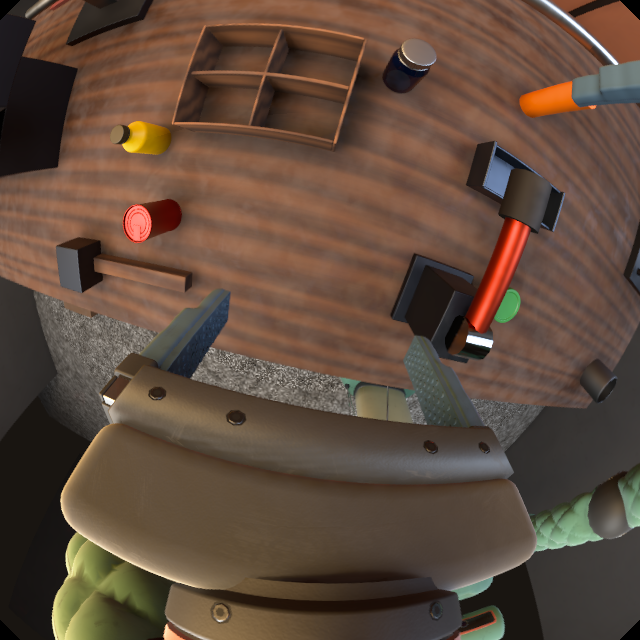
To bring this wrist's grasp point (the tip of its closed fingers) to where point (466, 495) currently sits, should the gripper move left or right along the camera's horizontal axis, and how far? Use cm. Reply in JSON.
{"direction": "right", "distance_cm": 3.4}

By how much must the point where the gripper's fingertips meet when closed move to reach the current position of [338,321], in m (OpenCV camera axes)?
(0.032, -0.002, 0.316)

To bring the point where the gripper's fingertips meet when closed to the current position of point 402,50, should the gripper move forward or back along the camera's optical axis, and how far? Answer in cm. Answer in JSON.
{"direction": "forward", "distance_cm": 2.8}

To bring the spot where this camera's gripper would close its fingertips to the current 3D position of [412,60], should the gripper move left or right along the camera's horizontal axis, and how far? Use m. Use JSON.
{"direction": "right", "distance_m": 0.106}

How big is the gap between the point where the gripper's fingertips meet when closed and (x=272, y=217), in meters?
0.294

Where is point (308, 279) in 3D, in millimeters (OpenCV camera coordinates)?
(-19, -67, 433)

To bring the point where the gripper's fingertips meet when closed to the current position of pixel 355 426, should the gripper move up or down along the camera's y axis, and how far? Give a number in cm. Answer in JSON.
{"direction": "down", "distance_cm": 2.2}

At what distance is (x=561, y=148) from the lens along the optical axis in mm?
279

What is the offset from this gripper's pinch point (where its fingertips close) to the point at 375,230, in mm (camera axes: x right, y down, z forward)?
(86, -145, 239)

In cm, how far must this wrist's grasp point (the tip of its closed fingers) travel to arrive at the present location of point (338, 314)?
31.2

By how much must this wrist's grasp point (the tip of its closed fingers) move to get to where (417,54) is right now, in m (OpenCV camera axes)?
(0.113, -0.315, 0.028)

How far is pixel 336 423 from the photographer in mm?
62

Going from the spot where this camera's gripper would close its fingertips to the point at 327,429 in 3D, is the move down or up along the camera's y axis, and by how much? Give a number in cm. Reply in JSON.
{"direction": "down", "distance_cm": 2.2}

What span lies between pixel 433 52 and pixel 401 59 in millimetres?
42

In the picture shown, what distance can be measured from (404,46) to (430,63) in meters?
0.037

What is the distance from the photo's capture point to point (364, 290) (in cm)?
44.0

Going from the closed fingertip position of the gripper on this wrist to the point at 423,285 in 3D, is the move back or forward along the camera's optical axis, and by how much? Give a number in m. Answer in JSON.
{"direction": "forward", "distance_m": 0.238}

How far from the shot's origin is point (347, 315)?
46.3cm

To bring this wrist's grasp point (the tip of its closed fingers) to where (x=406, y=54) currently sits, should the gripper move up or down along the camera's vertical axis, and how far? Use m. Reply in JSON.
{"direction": "up", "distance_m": 0.312}

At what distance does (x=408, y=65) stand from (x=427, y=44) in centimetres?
4.2
